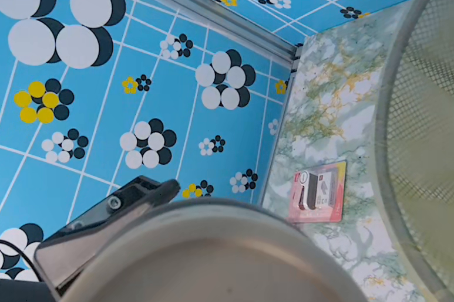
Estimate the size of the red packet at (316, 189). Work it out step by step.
True span ≈ 9.1 cm
Opposite edges: (316, 166), (316, 221)
Span in pixels = 221 - 166 = 55 px
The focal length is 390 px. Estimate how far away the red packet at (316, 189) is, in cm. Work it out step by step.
Depth = focal length · true span / span in pixels = 390 · 9.1 / 55 = 64.5 cm
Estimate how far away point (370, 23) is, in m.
0.681
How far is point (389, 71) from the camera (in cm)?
26.4
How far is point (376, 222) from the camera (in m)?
0.566
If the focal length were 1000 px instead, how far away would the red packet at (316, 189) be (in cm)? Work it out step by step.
Depth = focal length · true span / span in pixels = 1000 · 9.1 / 55 = 165.5 cm
